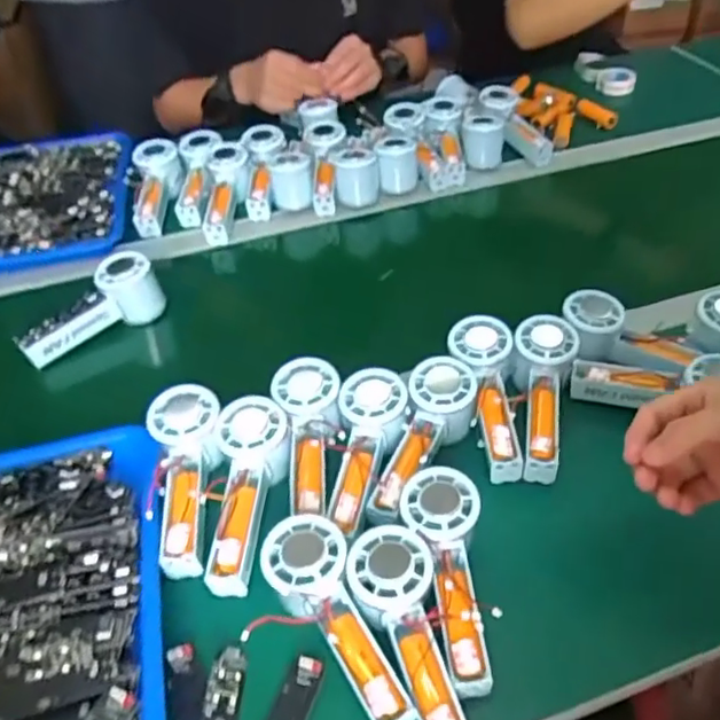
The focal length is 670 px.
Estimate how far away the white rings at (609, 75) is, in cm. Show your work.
Endpoints: (576, 60), (633, 91)
Actual size ≈ 11.3 cm
Size in pixels = √((633 − 576)² + (91 − 60)²) = 65 px
Depth = focal length × actual size ÷ size in pixels = 670 × 11.3 ÷ 65 = 116.5 cm
